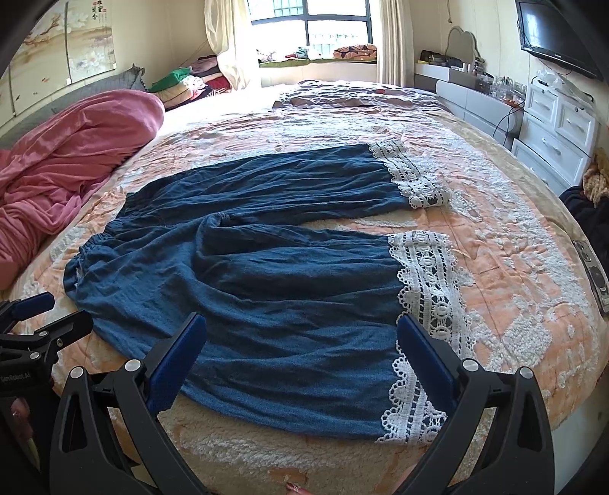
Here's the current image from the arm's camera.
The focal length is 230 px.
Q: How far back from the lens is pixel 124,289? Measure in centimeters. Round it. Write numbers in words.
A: nineteen centimetres
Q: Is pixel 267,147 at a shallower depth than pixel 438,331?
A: no
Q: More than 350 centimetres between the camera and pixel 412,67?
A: no
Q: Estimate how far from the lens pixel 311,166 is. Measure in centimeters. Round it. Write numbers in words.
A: thirty-five centimetres
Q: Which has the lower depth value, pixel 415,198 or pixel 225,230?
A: pixel 225,230
